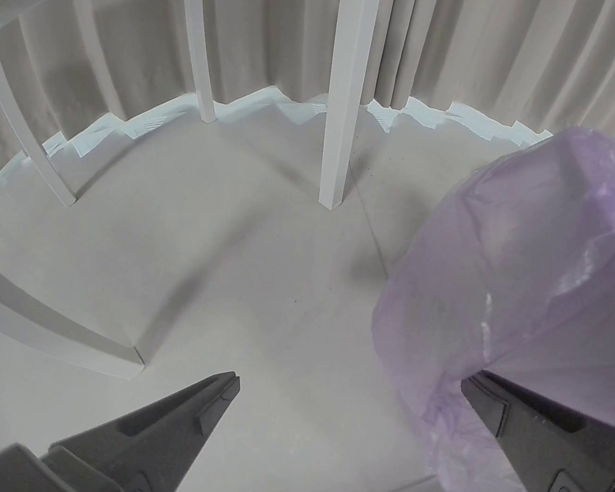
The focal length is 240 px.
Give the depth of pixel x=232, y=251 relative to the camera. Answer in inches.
Depth: 12.5 inches.
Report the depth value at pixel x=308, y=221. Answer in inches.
13.7 inches.
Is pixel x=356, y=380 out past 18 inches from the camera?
no
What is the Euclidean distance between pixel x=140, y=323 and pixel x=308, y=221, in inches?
Somewhere around 10.1 inches.
